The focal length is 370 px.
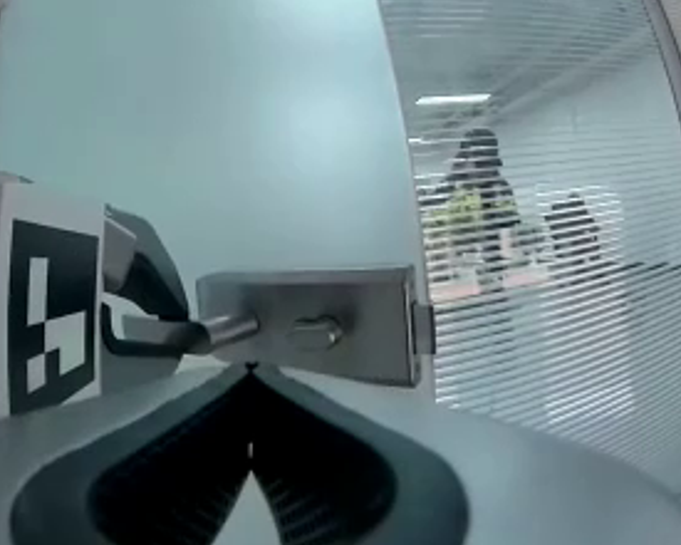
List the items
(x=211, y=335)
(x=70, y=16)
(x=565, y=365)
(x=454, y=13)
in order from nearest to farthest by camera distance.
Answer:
(x=211, y=335) < (x=70, y=16) < (x=454, y=13) < (x=565, y=365)

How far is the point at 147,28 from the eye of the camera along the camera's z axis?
2.003 ft

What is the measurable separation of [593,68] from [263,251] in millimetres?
992

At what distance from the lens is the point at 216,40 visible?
0.649m

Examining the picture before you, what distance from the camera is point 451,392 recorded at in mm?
840

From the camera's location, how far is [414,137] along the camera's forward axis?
2.503 ft

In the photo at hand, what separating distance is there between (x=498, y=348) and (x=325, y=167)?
1.808 ft

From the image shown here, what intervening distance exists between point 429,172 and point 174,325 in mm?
665

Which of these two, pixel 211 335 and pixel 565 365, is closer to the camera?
pixel 211 335

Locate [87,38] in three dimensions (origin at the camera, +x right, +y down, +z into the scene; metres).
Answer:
(-0.543, -0.496, 0.582)

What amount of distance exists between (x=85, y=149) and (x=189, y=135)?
0.750ft

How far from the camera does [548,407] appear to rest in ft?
2.975

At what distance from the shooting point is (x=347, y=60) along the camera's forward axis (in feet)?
2.344

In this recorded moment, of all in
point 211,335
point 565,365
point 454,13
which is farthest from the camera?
point 565,365

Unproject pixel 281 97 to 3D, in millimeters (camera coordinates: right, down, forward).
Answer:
(-112, -351, 693)

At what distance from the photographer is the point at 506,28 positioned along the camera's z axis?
796mm

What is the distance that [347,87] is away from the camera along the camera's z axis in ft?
2.366

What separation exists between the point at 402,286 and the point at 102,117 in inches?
28.24

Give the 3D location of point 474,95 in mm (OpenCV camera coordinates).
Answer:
(319, -383, 788)

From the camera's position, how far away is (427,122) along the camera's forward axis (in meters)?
0.768

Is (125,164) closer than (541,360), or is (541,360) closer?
(125,164)

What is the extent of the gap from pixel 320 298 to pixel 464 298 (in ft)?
2.078
